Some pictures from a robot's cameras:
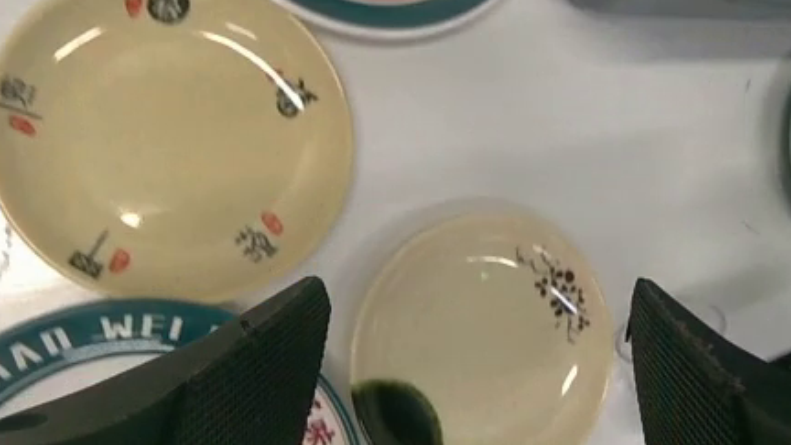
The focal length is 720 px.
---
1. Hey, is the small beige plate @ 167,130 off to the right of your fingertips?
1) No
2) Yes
1) No
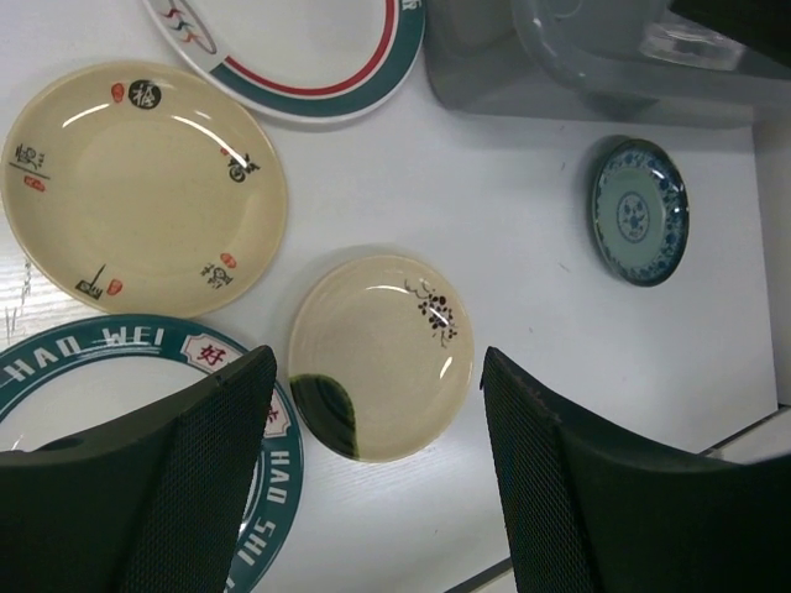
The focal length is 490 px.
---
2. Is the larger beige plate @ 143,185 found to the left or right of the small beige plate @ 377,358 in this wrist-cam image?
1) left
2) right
1) left
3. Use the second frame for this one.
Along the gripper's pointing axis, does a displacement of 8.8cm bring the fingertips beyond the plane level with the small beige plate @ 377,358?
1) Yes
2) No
2) No
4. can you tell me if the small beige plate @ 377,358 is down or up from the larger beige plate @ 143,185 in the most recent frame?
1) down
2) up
1) down
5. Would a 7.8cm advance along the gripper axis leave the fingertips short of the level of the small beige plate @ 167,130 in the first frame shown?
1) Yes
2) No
1) Yes
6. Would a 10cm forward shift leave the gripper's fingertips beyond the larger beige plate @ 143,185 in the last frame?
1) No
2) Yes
1) No
